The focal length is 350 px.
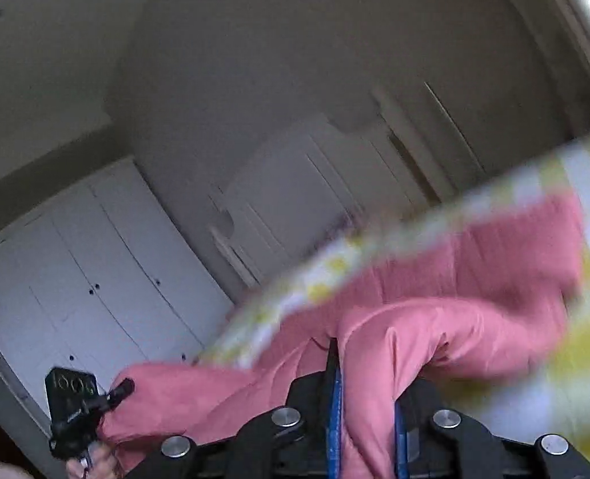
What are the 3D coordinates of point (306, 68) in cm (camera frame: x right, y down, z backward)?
(3.0, -82.7, -156.7)

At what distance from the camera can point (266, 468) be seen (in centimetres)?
6.6

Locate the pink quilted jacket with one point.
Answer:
(445, 296)

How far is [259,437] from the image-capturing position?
7.6cm

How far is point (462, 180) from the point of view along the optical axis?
1.398 metres

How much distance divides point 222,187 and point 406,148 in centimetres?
122.5

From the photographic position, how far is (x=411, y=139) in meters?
1.430

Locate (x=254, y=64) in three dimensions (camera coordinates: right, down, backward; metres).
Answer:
(-0.246, -0.920, -1.704)

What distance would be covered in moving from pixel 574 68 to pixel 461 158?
0.686 m

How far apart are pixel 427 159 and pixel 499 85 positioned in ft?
1.522

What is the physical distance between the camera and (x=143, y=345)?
2192 millimetres

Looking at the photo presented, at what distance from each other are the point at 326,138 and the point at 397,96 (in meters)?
0.413

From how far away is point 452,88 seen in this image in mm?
1251

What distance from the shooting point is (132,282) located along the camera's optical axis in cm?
230.2

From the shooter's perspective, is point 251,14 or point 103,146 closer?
point 251,14

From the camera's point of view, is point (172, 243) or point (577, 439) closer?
point (577, 439)

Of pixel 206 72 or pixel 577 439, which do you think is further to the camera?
pixel 206 72

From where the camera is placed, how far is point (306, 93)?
1.626m
